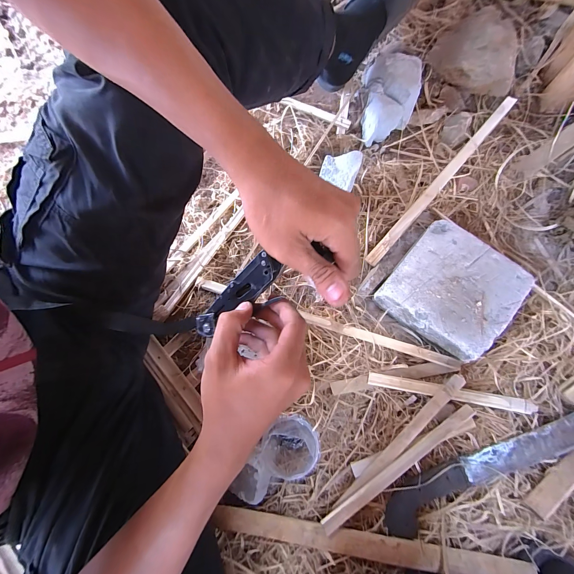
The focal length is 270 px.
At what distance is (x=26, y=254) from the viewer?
1.051 ft

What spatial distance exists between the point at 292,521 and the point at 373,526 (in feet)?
0.41

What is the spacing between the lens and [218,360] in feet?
0.72

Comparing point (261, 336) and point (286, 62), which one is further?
point (286, 62)

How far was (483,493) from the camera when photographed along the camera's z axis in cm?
41.1

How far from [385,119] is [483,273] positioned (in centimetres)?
39.2

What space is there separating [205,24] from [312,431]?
20.48 inches

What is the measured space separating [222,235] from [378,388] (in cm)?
43.2

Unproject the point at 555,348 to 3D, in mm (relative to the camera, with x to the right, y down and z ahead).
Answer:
(497, 114, 494)

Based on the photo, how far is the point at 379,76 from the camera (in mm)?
618

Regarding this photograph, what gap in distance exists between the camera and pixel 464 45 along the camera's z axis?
0.60 m

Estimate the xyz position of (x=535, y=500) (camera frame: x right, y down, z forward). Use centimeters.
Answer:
(36.6, 31.4, 39.4)

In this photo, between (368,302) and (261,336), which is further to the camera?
(368,302)

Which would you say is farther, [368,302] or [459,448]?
[368,302]

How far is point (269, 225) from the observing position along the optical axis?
0.20 m

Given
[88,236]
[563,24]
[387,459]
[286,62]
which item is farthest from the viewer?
[563,24]

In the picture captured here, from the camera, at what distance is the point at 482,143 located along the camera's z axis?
0.64m

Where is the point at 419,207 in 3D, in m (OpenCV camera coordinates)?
(0.293, -0.175, 0.589)

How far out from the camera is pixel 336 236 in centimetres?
19.5

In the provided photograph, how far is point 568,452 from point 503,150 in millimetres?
611

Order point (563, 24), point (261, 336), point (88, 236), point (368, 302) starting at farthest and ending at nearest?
point (563, 24) > point (368, 302) > point (88, 236) > point (261, 336)

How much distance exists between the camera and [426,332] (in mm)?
498

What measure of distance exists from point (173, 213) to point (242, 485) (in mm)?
433
